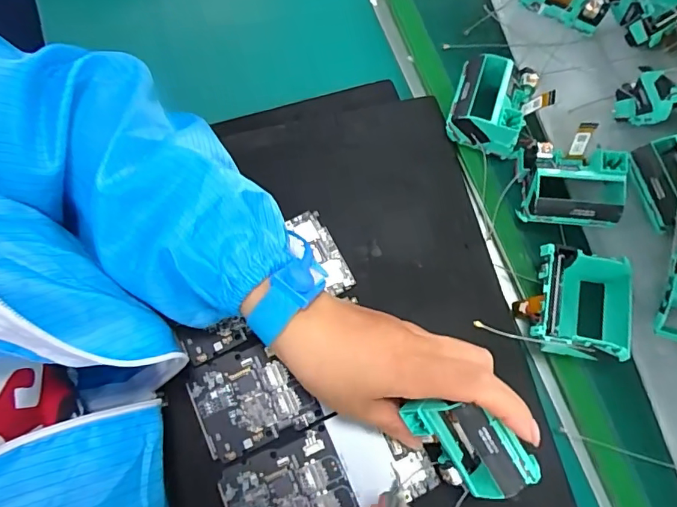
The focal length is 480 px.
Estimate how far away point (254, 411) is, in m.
0.323
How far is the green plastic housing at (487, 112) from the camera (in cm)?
38.0
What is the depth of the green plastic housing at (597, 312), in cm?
33.3
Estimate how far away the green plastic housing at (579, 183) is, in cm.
36.1
